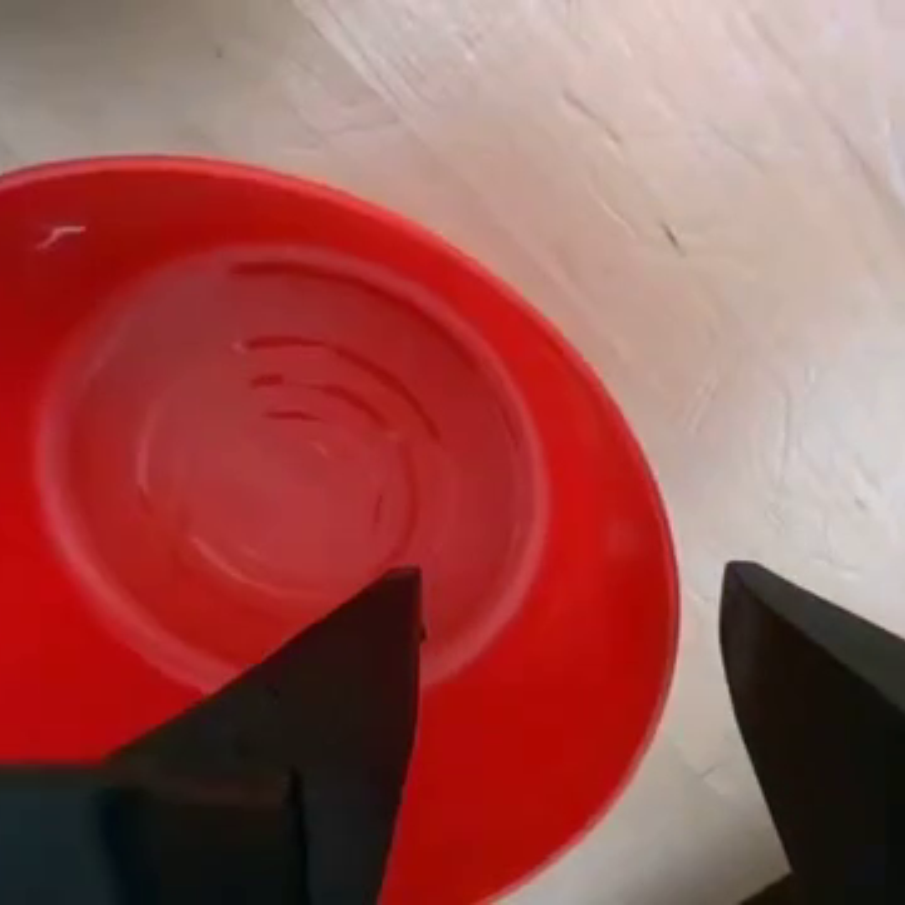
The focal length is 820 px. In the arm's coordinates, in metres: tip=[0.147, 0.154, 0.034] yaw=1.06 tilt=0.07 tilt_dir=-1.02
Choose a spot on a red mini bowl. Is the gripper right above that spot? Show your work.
Red mini bowl: pixel (182, 504)
Spot straight below the gripper: (554, 480)
Gap right in the image ~ -0.067 m
Gap up in the image ~ -0.007 m
Image right, in the arm's axes = (cos(yaw), sin(yaw)) = (cos(1.06), sin(1.06)) = (0.489, 0.872)
Image up, in the arm's axes = (-sin(yaw), cos(yaw)) = (-0.872, 0.489)
Move = gap right * image right + gap up * image up = -0.067 * (0.489, 0.872) + (-0.007) * (-0.872, 0.489) = (-0.027, -0.062) m
New position = tip + move = (0.147, 0.154) + (-0.027, -0.062) = (0.120, 0.092) m
Distance to move = sqrt((-0.027)**2 + (-0.062)**2) = 0.068 m
Lined up (within 0.02 m)? 0.068 >= 0.02, so no
